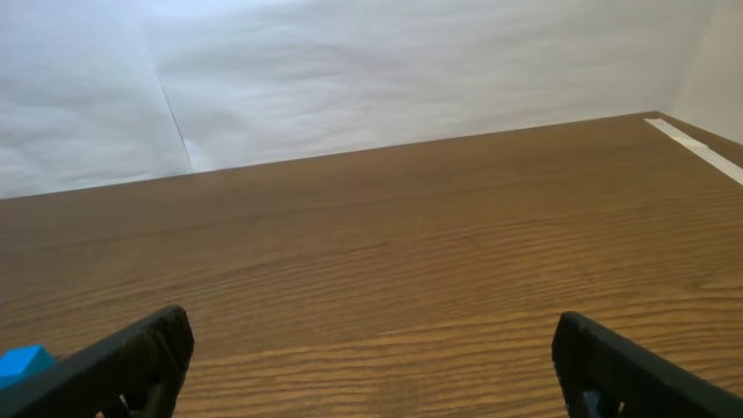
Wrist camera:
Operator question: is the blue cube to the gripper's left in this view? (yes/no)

yes

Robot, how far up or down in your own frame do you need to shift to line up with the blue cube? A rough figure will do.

Shift 17 centimetres down to line up.

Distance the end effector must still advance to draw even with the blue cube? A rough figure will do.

Something like 13 centimetres.

